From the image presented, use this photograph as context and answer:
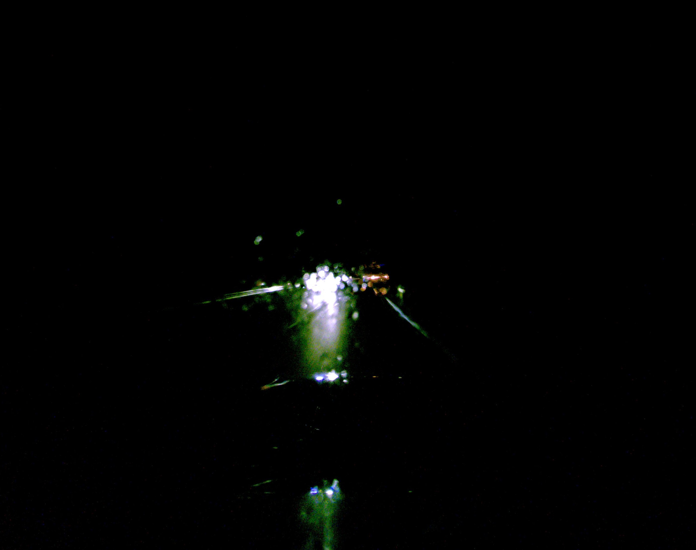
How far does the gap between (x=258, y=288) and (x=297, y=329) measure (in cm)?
1049

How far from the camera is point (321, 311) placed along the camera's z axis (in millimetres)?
10848

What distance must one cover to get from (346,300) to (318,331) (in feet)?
29.0

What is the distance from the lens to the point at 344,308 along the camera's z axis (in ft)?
39.6

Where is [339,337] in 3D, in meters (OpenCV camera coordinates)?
(-0.36, 1.61, 6.69)

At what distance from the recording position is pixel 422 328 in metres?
7.27

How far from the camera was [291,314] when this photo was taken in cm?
1034

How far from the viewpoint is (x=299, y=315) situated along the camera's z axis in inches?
392

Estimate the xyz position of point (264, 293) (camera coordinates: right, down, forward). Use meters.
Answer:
(-5.76, 1.29, 17.03)

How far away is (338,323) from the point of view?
27.9 feet

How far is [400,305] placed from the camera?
1197cm

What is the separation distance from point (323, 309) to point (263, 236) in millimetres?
7724

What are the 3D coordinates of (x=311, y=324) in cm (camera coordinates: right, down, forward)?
(-131, 159, 830)

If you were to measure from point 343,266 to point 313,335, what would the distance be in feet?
213

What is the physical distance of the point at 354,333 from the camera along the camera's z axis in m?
6.99

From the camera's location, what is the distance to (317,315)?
9966 mm
